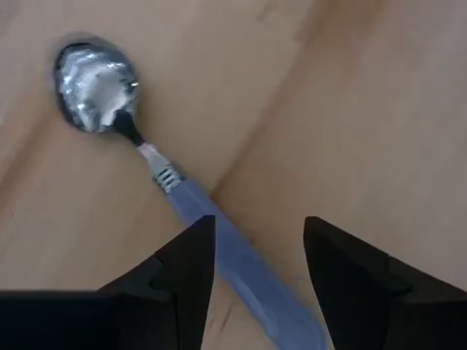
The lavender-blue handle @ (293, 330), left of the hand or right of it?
Right.
